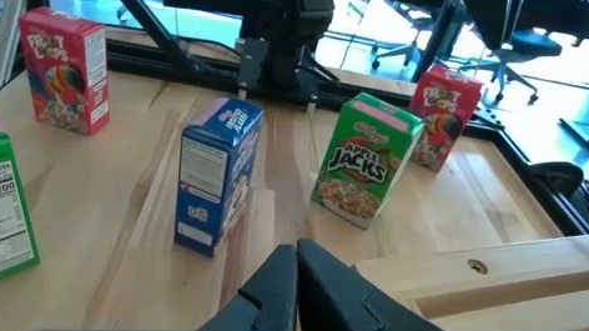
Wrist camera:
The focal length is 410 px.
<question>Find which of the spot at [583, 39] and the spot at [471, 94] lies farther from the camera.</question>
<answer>the spot at [583, 39]</answer>
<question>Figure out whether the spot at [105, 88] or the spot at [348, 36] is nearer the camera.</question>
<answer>the spot at [105, 88]</answer>
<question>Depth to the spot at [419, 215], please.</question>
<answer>approx. 484 mm</answer>
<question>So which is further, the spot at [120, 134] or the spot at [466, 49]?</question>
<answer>the spot at [466, 49]</answer>
